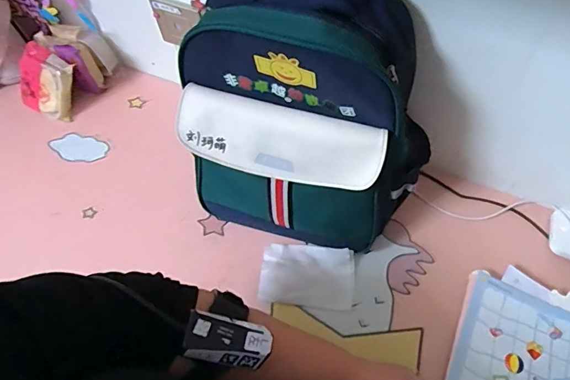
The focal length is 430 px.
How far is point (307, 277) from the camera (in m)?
0.57
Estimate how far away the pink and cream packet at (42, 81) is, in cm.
72.8
